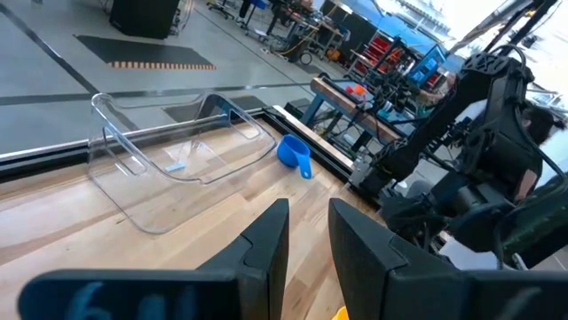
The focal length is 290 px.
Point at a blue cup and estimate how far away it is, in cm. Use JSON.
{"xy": [293, 152], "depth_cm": 67.1}
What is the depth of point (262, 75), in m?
4.364
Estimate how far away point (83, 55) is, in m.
2.277
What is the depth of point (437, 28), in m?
4.441
